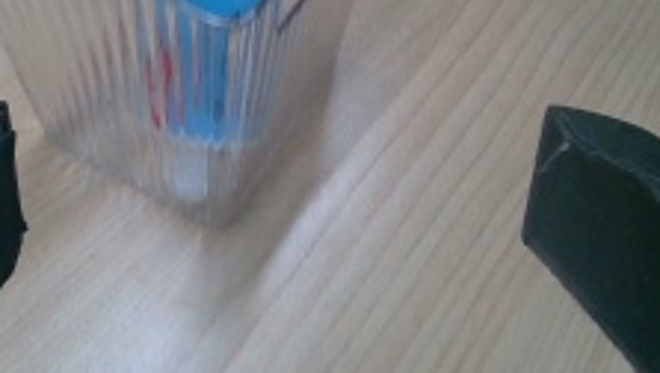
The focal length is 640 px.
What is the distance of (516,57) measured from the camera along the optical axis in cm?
28.2

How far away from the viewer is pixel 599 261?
93 mm

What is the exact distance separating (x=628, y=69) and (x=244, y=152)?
0.596ft

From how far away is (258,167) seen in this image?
220 millimetres

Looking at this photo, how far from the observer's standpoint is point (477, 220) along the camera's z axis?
239mm

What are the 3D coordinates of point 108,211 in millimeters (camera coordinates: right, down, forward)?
(-78, 9, 217)

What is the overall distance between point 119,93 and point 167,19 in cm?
4.3

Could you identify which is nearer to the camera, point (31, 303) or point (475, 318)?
point (31, 303)

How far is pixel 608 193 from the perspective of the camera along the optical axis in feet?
0.294

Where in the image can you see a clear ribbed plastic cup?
(170, 72)

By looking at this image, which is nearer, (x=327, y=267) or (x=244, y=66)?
(x=244, y=66)

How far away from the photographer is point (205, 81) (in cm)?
16.2

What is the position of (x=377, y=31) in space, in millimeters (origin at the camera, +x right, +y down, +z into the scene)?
(19, -67, 279)

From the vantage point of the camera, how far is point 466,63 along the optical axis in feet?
0.907

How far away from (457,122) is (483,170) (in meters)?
0.022

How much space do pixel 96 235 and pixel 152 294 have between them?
29 mm

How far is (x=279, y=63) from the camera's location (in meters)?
0.183

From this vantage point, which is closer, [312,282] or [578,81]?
[312,282]
